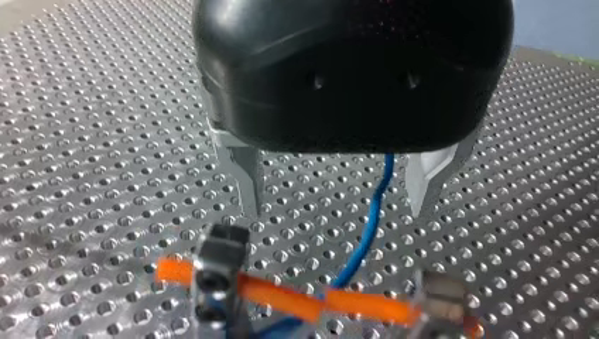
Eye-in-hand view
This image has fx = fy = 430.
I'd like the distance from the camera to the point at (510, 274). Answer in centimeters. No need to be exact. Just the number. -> 29
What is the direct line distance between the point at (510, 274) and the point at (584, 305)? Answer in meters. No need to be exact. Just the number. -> 0.05
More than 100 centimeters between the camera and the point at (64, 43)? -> nope
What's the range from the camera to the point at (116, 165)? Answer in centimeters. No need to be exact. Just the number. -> 32
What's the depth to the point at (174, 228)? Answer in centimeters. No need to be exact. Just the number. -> 28
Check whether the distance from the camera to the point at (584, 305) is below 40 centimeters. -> yep
